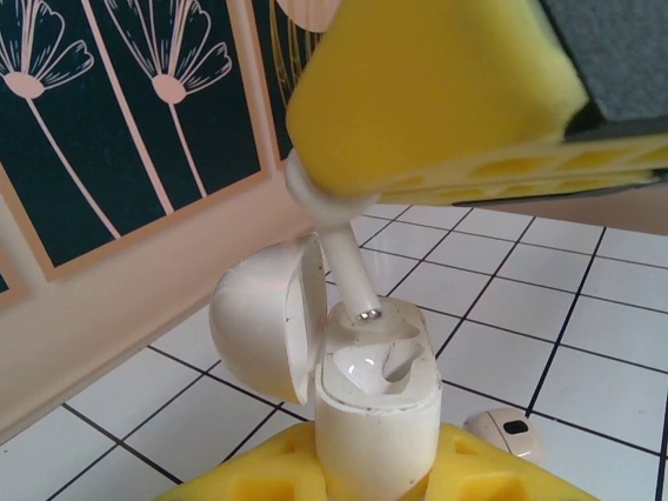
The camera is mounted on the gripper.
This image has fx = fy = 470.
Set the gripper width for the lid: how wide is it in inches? 0.8 inches
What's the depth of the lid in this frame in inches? 2.7 inches
